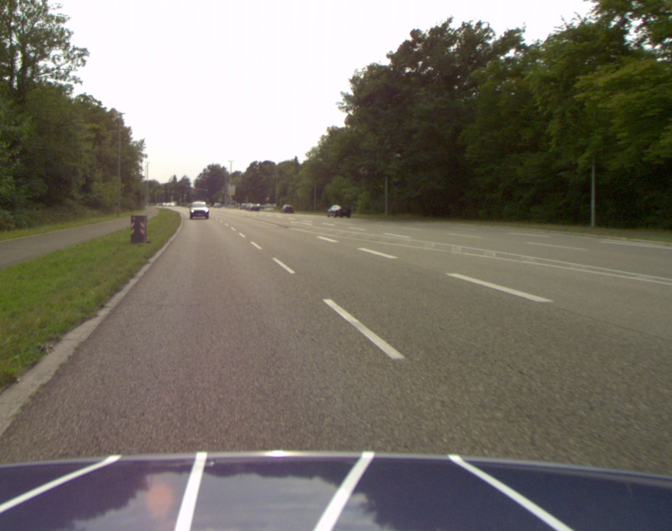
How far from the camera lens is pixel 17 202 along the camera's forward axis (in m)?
21.1

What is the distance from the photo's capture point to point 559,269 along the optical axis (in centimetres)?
1422

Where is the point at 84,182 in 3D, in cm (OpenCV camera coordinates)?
(-2020, -645, 3558)

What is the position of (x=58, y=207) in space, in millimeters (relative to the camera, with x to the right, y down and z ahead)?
(-17340, -3440, 27489)

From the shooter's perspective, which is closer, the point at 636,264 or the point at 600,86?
the point at 636,264

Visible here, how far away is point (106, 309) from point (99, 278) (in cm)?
311

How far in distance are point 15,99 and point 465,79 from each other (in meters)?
36.9

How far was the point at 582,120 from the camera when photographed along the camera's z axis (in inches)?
1335

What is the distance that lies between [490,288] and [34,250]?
519 inches

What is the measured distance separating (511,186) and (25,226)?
3629 cm

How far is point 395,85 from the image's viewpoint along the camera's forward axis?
47.1 meters

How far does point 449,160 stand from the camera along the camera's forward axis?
51.1 metres

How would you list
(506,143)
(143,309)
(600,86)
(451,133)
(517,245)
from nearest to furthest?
(143,309)
(517,245)
(600,86)
(506,143)
(451,133)

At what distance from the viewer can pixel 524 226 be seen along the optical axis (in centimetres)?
3519

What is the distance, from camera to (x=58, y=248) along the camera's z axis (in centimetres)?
1527

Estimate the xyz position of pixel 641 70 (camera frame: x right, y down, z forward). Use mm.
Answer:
(12738, -8729, 25108)

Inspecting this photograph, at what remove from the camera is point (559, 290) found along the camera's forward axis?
35.5ft

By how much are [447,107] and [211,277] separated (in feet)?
124

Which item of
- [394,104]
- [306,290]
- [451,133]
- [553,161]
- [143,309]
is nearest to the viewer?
[143,309]

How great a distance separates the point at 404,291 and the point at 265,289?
8.49 ft

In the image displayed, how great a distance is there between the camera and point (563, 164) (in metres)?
36.1

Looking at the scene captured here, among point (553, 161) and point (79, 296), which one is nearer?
point (79, 296)

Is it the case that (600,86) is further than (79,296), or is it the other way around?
(600,86)
